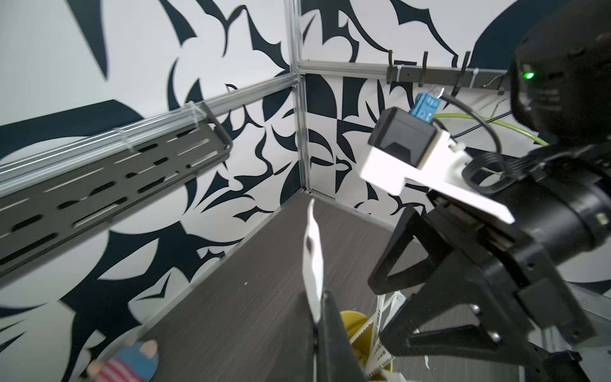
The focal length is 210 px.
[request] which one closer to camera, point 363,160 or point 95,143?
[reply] Point 363,160 is closest.
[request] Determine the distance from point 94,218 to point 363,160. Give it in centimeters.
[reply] Just about 43.5 cm.
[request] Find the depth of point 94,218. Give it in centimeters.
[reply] 33.8 cm.
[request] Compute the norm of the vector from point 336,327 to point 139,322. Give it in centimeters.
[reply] Best guess: 67.1 cm.
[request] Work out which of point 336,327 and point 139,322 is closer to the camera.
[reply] Point 336,327, it seems.
